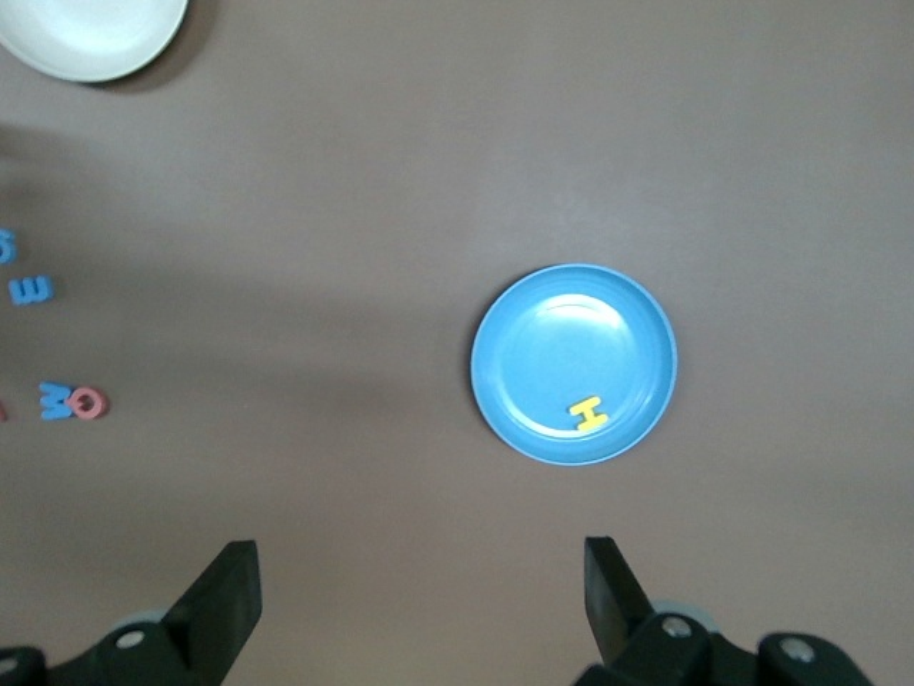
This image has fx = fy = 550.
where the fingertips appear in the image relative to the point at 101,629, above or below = above
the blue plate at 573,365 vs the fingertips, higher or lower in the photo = higher
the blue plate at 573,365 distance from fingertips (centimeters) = 40.7
